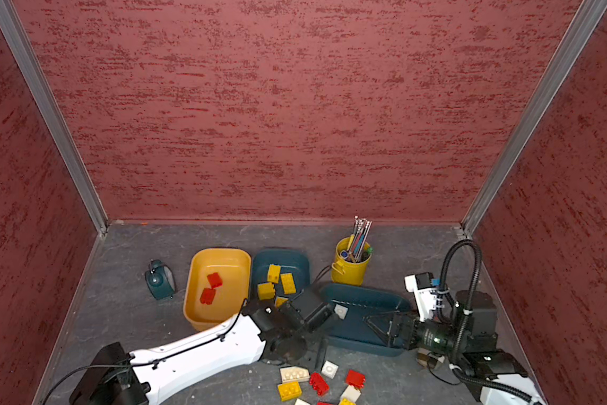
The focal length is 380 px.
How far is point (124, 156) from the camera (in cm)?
109.4
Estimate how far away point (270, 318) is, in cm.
57.5
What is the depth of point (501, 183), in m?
1.134
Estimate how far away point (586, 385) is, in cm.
82.1
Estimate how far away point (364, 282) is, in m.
1.101
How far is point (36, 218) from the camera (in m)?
0.939
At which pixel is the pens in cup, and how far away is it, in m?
(362, 227), 1.010 m
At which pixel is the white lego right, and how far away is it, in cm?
(351, 393), 88.3 cm
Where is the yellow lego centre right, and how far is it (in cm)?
(291, 390), 88.9 cm
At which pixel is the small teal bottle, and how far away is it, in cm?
(161, 277), 100.6 cm
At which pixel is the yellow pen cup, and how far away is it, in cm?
(349, 267), 101.9 cm
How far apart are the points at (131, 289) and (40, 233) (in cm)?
26.7
